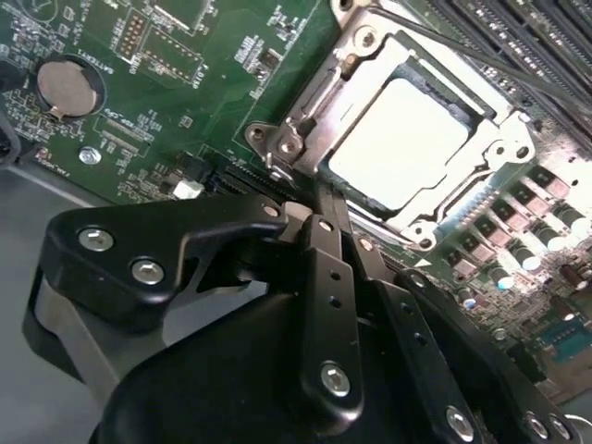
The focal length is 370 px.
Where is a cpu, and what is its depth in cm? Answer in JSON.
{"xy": [399, 141], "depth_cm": 14.1}
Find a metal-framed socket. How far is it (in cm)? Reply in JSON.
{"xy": [300, 119], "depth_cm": 13.9}
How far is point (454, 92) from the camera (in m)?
0.14
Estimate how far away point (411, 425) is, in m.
0.07
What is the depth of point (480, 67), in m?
0.13
